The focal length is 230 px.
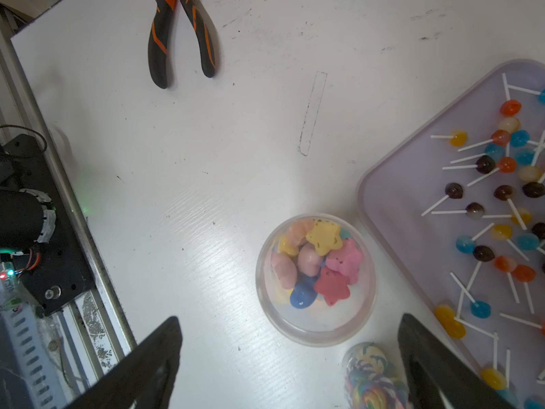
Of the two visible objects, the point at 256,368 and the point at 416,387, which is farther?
the point at 256,368

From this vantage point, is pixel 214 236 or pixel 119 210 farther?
pixel 119 210

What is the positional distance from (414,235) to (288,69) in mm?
211

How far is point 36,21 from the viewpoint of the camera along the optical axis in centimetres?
32.5

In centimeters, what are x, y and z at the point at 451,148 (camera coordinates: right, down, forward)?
(17.6, -5.1, 21.6)

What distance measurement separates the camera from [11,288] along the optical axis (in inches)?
10.83

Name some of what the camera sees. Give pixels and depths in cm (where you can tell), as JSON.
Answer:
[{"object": "swirled sweets", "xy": [369, 375], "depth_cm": 18.8}, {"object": "clear jar", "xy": [270, 308]}, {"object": "pliers", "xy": [160, 52], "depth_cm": 27.0}]

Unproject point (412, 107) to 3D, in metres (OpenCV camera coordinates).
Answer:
(0.145, -0.093, 0.228)

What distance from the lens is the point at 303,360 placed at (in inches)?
8.98

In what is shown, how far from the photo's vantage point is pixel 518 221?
18.7 cm

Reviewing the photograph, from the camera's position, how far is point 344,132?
0.781ft

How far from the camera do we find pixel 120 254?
274 millimetres

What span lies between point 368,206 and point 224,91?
0.20 meters

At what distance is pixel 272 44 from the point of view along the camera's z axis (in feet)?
0.85

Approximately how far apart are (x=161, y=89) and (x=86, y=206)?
0.16 meters

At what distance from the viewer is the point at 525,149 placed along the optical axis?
0.20 meters

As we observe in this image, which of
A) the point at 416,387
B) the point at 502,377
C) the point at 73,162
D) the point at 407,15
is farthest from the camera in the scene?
the point at 73,162

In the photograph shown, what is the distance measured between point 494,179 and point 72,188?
0.46 metres
